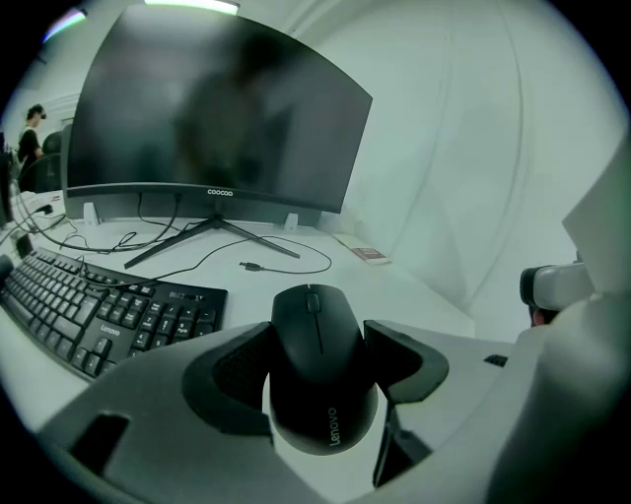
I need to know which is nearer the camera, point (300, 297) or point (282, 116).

Point (300, 297)

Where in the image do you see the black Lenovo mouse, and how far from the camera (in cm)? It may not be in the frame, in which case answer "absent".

(317, 355), 9 cm

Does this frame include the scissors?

No

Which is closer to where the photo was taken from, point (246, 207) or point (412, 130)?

Point (246, 207)

